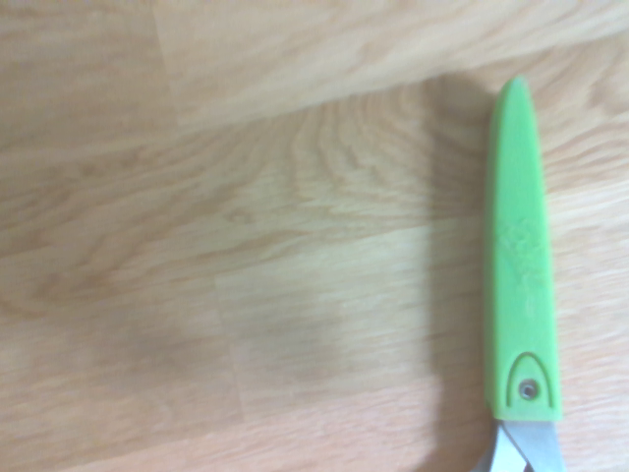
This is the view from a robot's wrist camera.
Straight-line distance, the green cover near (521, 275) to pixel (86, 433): 14.8 centimeters.
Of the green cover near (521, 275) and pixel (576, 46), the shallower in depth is the green cover near (521, 275).
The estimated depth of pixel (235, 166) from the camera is 20.7 centimeters.
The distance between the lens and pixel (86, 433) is 19.7 centimeters.
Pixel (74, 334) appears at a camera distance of 20.1 centimeters.
